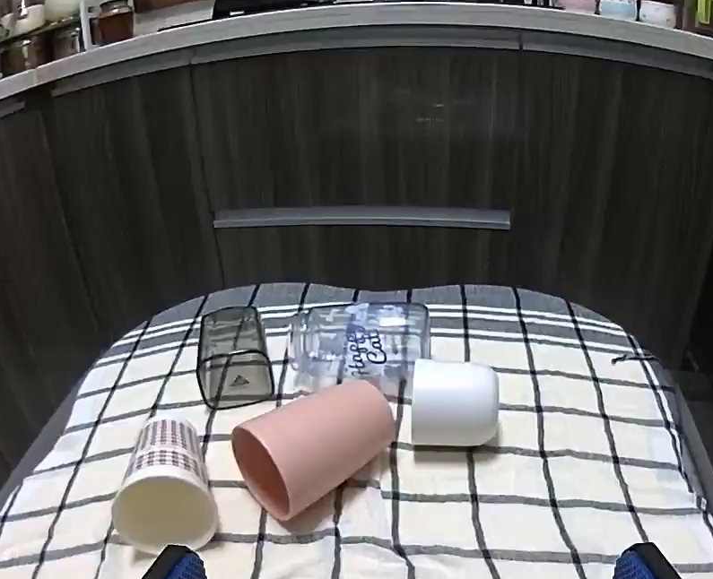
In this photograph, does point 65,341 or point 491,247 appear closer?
point 491,247

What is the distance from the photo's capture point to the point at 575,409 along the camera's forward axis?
17.83 inches

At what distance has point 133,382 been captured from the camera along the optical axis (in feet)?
1.756

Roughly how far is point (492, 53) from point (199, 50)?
52.7 centimetres

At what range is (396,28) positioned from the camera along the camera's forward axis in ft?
2.914

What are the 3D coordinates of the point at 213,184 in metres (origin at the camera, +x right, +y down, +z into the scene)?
(-0.291, -0.221, 1.090)

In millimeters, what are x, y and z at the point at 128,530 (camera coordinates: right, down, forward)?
(-160, 156, 329)

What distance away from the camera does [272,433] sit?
351 millimetres

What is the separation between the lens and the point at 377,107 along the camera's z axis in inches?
37.99

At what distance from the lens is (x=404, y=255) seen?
1.095 meters

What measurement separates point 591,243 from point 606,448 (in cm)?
68.7

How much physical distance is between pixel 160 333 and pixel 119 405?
0.129 metres

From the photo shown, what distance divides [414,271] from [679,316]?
57.1 centimetres

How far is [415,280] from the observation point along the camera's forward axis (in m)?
1.117

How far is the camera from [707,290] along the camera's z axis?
936 mm

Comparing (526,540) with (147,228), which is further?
(147,228)

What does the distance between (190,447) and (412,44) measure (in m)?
0.781

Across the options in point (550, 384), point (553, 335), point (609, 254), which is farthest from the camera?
point (609, 254)

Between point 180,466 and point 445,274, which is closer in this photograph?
point 180,466

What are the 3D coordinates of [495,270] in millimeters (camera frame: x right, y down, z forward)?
(273, -42, 1075)

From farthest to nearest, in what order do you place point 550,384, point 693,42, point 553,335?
point 693,42 > point 553,335 > point 550,384

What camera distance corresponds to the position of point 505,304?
616 mm

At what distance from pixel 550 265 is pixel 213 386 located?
2.478 ft
